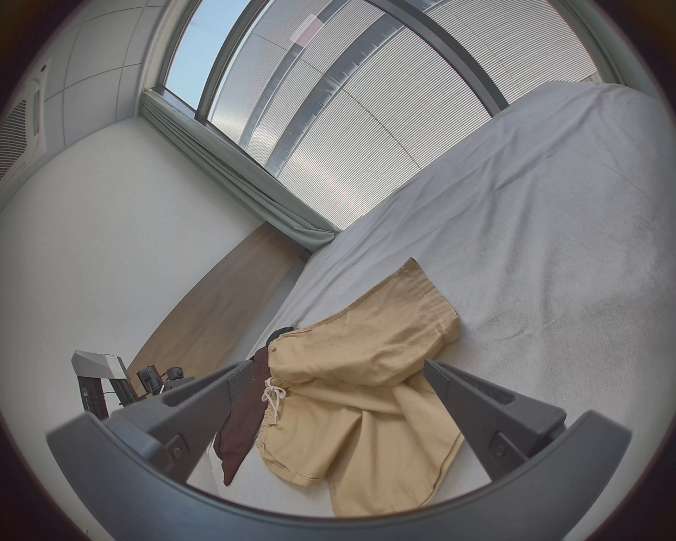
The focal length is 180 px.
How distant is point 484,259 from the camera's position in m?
0.23

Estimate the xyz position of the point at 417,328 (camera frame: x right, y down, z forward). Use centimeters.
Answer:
(10.4, 7.6, 22.1)

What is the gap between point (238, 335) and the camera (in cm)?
91.5

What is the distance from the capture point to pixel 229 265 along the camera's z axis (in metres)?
1.06

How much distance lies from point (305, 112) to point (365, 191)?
2.123ft

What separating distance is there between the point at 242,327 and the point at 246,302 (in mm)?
156

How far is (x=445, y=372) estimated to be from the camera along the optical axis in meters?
0.07

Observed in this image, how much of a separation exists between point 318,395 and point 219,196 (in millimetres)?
1585

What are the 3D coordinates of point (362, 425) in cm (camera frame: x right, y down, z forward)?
(3.2, 19.4, 18.6)

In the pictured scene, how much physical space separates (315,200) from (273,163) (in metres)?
0.43

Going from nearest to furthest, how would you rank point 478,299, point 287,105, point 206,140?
point 478,299 < point 287,105 < point 206,140

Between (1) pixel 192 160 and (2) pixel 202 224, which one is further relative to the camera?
(1) pixel 192 160

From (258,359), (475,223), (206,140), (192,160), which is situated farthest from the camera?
(192,160)

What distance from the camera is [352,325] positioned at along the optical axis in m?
0.39

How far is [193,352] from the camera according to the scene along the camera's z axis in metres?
0.73

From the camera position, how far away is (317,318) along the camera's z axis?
0.57 metres

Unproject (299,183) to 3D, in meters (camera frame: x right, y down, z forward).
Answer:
(-0.270, -0.621, 1.217)

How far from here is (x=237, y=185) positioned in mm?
1195

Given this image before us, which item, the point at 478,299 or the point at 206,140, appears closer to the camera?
the point at 478,299

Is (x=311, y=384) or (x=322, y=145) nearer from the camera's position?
(x=311, y=384)

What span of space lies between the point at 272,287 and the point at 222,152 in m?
1.07

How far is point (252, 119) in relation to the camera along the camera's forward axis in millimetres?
1008

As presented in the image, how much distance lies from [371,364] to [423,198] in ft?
1.90
